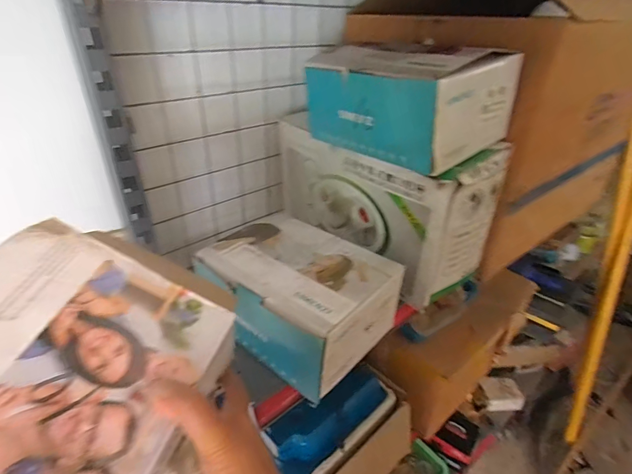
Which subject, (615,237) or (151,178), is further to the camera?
(615,237)

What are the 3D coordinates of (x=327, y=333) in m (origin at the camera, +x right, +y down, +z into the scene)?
(0.010, 0.088, 0.328)

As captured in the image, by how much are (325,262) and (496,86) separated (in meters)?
0.27

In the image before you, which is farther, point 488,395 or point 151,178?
point 488,395

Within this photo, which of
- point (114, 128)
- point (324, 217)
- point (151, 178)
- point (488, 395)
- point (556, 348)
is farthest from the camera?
point (556, 348)

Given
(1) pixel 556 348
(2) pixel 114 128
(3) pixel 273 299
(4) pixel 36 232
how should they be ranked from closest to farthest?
(4) pixel 36 232 → (3) pixel 273 299 → (2) pixel 114 128 → (1) pixel 556 348

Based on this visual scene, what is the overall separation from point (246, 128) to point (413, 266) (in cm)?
33.4

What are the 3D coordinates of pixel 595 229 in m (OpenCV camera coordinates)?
(1.242, -0.034, 1.616)

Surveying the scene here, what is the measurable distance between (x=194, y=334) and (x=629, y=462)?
1.89 meters

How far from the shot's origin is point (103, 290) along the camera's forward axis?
0.820 ft

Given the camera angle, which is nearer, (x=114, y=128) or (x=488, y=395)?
(x=114, y=128)

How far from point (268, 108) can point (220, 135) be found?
9.4 cm

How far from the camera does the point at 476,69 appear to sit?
360 millimetres

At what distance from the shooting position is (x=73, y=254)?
25.6 cm

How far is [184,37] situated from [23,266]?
0.35m

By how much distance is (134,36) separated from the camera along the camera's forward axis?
0.41m

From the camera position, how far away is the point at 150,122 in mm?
464

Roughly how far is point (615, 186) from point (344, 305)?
128.4cm

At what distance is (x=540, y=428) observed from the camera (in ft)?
4.89

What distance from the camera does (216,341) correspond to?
0.26 meters

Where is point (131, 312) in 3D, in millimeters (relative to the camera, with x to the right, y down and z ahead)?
(-127, 52, 250)

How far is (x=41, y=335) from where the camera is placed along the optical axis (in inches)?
8.86

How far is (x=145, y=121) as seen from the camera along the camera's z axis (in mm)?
456
